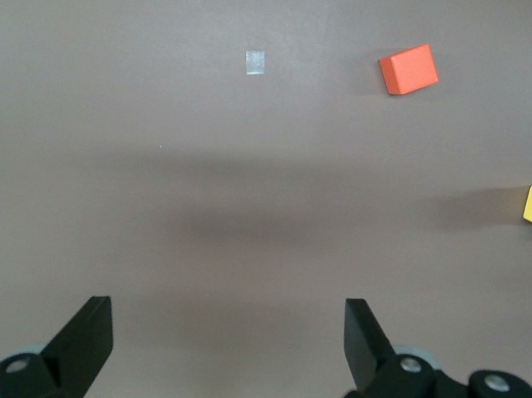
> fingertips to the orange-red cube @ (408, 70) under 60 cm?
Yes.
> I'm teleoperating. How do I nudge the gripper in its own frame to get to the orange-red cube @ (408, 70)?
Right by 20.2 cm, up by 14.1 cm and forward by 34.0 cm.
